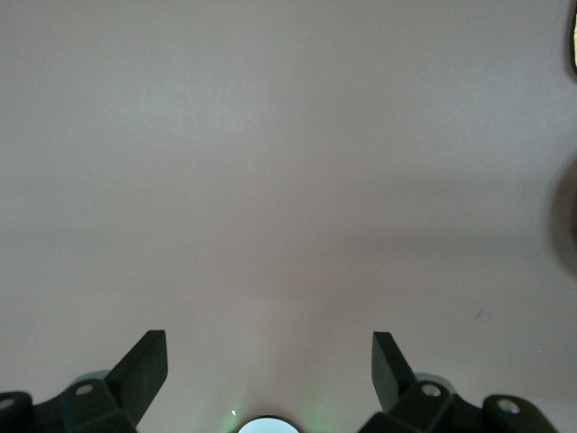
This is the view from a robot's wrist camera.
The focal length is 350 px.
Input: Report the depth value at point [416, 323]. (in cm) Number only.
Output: 65.0
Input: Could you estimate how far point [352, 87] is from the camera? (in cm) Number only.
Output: 56.4
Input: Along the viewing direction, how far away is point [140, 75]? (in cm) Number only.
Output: 57.8
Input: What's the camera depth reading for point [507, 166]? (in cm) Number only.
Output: 58.1
